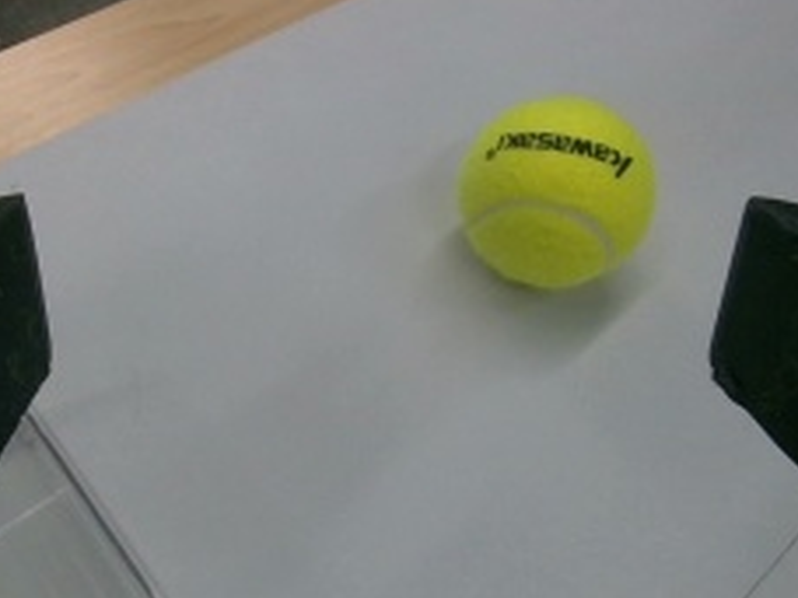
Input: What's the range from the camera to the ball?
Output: 9 inches
